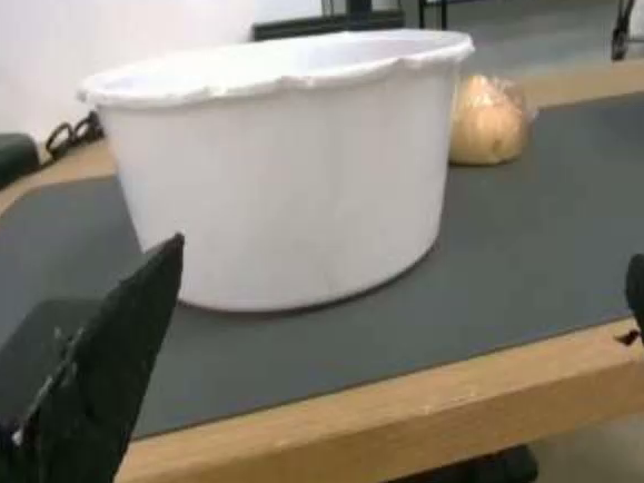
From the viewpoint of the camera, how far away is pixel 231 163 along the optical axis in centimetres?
25.8

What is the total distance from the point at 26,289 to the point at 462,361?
0.901ft

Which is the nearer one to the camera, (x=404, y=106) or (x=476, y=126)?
(x=404, y=106)

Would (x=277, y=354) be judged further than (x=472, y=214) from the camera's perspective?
No

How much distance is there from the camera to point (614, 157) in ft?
1.480

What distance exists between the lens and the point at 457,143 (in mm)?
460

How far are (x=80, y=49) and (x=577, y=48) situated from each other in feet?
9.972

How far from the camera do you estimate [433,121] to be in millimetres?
291

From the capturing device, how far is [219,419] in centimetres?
23.3

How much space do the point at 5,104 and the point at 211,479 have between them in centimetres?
71.9

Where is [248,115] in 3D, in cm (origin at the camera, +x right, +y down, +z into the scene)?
(-3.3, -4.3, 24.9)

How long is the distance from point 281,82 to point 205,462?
0.407 feet

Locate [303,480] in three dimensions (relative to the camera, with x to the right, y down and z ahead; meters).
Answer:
(-0.008, 0.075, 0.225)

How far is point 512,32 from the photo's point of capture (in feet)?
9.901

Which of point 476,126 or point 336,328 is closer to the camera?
point 336,328

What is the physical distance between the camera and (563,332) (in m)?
0.249

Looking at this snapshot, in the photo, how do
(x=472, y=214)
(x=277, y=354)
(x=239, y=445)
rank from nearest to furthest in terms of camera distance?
(x=239, y=445) → (x=277, y=354) → (x=472, y=214)

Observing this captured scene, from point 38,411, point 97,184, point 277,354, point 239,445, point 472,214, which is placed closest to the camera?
point 38,411

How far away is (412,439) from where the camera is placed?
0.224 m

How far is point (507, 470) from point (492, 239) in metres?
1.061

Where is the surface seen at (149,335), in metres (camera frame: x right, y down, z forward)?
(-0.035, 0.014, 0.111)

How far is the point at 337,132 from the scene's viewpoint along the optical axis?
257mm

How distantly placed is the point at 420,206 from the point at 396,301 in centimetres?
4.5
